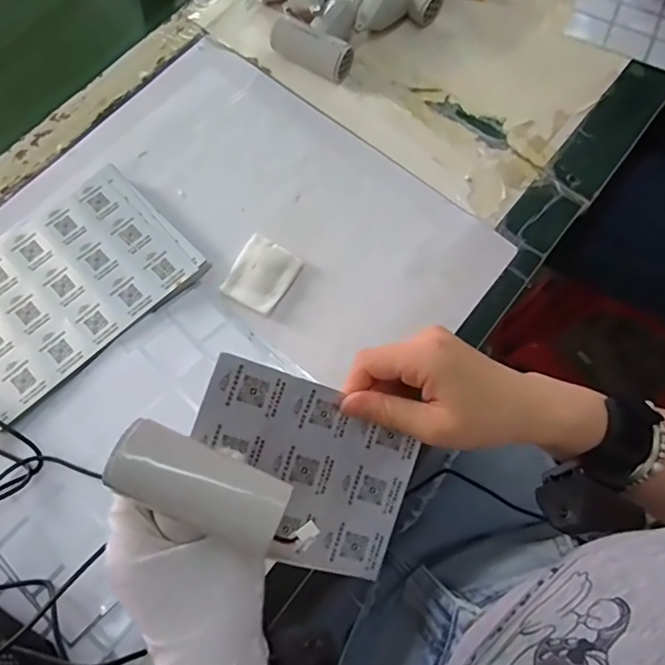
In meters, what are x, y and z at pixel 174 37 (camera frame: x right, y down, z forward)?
(-0.159, -0.298, 0.522)

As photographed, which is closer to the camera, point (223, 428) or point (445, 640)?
point (223, 428)

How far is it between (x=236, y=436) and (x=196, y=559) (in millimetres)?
66

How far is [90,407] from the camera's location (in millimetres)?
391

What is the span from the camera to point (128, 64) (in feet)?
1.672

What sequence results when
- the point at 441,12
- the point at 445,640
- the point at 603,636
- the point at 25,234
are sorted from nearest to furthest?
the point at 603,636 → the point at 445,640 → the point at 25,234 → the point at 441,12

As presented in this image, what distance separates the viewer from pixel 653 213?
62.5cm

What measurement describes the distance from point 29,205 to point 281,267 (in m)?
0.228

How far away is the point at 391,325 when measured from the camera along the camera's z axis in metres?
0.443

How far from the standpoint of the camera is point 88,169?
460 mm

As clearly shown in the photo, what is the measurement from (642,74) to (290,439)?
0.514 meters

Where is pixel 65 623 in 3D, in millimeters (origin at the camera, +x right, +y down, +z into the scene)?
(-184, 201, 356)

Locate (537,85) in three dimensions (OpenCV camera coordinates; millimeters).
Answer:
(202, -244, 520)

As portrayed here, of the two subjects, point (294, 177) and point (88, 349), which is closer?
point (88, 349)

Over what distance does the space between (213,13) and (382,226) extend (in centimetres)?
29.7

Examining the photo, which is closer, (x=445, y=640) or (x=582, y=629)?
(x=582, y=629)

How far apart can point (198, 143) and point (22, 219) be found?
16.8cm

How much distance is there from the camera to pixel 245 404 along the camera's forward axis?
0.284m

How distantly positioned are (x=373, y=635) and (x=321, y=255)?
1.172 ft

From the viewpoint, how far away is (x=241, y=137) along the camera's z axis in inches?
19.38

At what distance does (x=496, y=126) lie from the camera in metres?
0.503

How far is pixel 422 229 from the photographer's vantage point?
1.516 ft

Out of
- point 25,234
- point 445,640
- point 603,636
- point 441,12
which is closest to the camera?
point 603,636
